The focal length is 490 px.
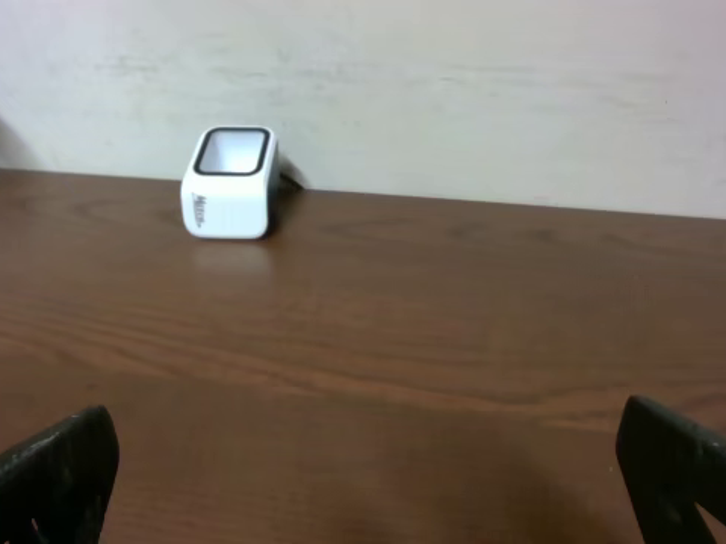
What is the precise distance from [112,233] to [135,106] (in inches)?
7.50

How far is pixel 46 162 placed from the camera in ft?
2.228

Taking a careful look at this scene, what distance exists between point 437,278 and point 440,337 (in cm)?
8.4

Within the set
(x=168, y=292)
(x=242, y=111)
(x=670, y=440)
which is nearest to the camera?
(x=670, y=440)

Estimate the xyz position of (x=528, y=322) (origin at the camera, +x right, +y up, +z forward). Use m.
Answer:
(0.133, -0.041, 0.394)

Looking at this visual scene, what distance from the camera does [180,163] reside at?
2.118 ft

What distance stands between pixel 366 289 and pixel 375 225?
12.8 centimetres

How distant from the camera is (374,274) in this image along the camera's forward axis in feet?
1.498

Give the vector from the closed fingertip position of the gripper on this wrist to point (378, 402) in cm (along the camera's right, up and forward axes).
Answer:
(1.1, -5.1, 22.7)

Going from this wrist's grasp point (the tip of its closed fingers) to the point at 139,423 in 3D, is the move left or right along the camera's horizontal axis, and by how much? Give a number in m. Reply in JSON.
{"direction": "left", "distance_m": 0.139}

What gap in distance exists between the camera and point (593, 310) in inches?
16.08

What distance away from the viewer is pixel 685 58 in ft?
1.604

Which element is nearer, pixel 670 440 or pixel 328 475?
pixel 670 440

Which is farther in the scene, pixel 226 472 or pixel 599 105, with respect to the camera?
pixel 599 105

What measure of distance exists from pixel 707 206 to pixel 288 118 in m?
0.499

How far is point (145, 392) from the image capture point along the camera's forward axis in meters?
0.328

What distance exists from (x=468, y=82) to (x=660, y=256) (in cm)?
26.8

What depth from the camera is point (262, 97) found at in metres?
0.581

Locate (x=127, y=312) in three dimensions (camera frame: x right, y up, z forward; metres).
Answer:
(-0.195, -0.033, 0.404)

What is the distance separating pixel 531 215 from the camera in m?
0.567

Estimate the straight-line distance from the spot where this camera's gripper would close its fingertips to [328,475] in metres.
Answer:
0.197

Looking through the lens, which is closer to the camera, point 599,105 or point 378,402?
point 378,402

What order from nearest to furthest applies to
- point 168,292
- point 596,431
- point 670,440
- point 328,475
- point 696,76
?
point 670,440 < point 328,475 < point 596,431 < point 168,292 < point 696,76

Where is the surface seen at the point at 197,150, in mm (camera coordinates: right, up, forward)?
(-176, 130, 520)

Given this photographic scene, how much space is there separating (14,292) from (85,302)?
0.073 meters

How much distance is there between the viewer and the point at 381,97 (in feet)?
1.832

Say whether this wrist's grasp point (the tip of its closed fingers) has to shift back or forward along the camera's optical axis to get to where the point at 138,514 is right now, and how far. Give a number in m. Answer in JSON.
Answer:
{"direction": "forward", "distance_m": 0.159}
